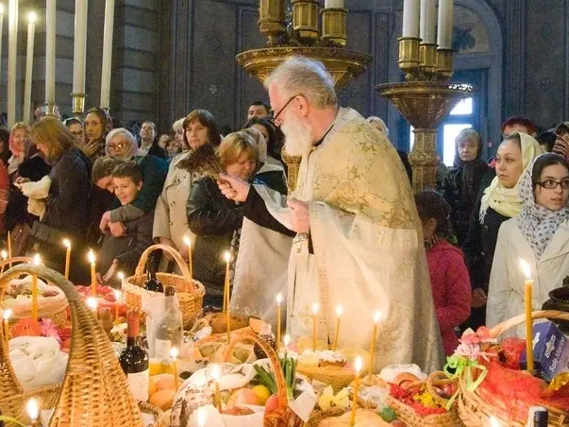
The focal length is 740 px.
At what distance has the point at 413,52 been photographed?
12.3 ft

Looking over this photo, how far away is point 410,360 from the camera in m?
2.78

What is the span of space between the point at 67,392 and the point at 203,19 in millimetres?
11049

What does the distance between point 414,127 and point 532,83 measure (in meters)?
8.52

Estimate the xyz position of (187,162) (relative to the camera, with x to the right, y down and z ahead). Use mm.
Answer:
(-439, -232, 3346)

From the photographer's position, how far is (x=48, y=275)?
59.8 inches

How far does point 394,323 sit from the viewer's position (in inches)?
108

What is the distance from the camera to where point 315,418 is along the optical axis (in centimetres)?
197

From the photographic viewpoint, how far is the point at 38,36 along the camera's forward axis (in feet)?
34.5

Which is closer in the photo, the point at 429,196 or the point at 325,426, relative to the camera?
the point at 325,426

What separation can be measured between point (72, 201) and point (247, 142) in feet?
5.26

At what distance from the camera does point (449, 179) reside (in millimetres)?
5778

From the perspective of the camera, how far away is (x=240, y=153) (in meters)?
3.92

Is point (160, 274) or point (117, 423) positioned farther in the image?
point (160, 274)

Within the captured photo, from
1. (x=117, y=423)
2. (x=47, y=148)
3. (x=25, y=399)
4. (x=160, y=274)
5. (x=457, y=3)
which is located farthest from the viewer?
(x=457, y=3)

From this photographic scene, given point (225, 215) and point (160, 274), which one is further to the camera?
point (225, 215)

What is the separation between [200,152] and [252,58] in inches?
27.8

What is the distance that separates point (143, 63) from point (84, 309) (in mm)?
10534

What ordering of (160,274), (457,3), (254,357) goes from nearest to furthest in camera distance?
(254,357)
(160,274)
(457,3)

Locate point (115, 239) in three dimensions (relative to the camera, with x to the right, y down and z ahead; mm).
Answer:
(-1083, 166, 4758)

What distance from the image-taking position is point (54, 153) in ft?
16.4

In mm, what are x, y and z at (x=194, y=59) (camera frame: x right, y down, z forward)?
(-1441, -2466, 11903)

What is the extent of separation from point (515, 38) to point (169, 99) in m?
5.69
